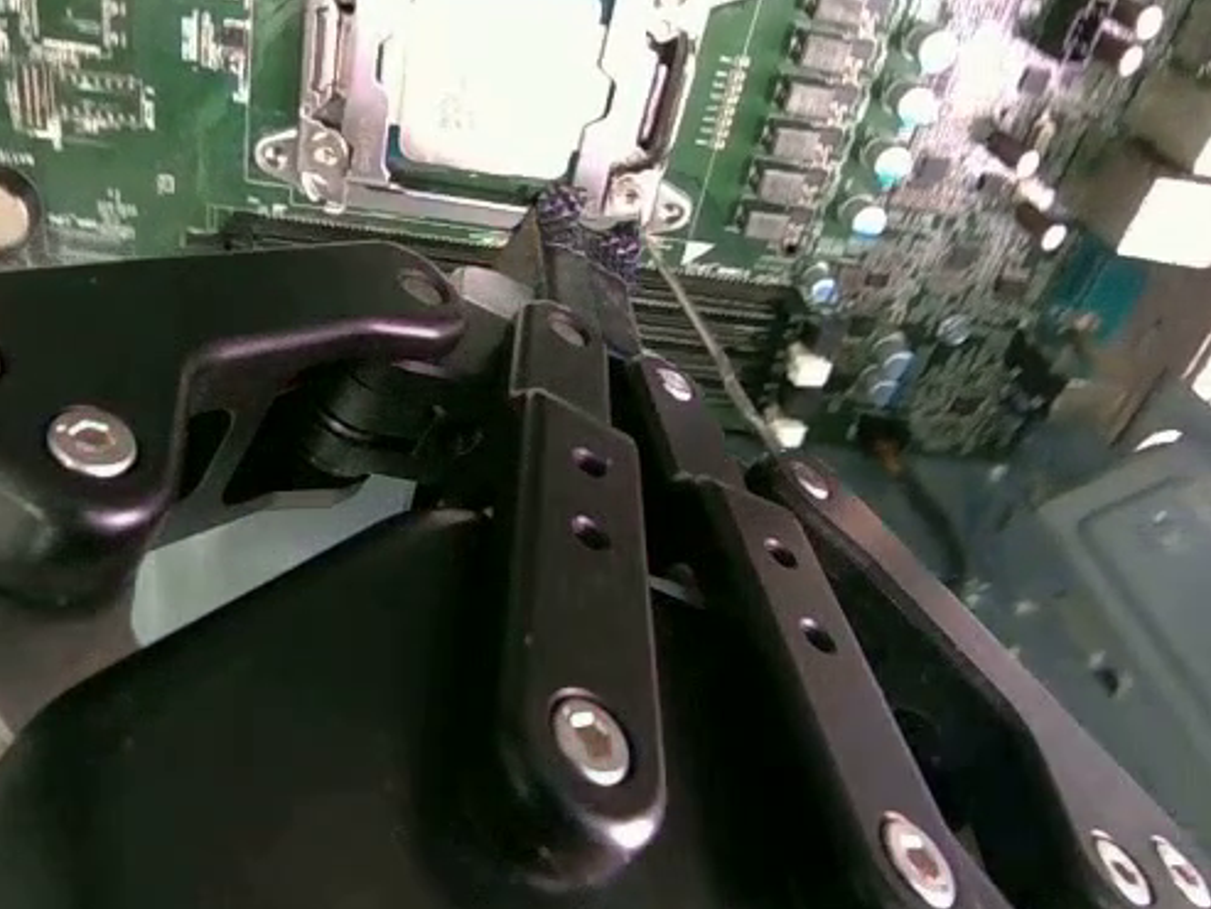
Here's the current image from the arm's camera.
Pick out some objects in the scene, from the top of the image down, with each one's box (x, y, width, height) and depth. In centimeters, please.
1. cylindrical capacitor: [904, 25, 56, 51]; 20.5 cm
2. cylindrical capacitor: [1093, 34, 52, 45]; 20.2 cm
3. cylindrical capacitor: [887, 84, 54, 46]; 21.2 cm
4. cylindrical capacitor: [985, 128, 57, 51]; 21.9 cm
5. cylindrical capacitor: [865, 138, 51, 51]; 21.8 cm
6. cylindrical capacitor: [840, 197, 49, 41]; 22.6 cm
7. cylindrical capacitor: [1014, 201, 57, 52]; 22.5 cm
8. cylindrical capacitor: [798, 260, 42, 47]; 23.5 cm
9. cylindrical capacitor: [870, 332, 46, 49]; 24.8 cm
10. cylindrical capacitor: [857, 369, 44, 39]; 25.4 cm

